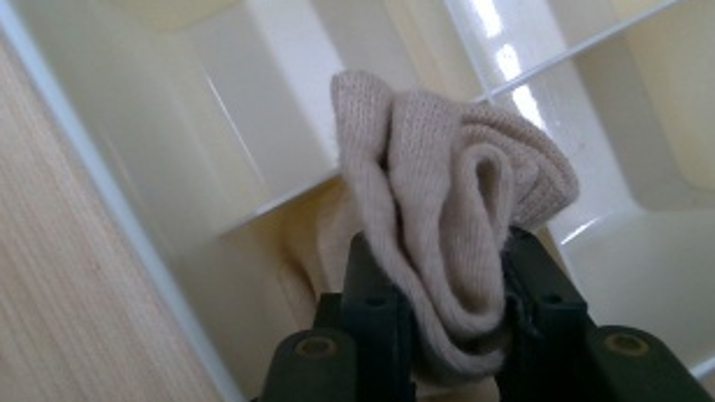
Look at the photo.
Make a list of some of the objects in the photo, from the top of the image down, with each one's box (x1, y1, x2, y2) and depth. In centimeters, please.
1. round metal object: [604, 332, 650, 358]; 8.3 cm
2. round metal object: [295, 337, 337, 360]; 8.4 cm

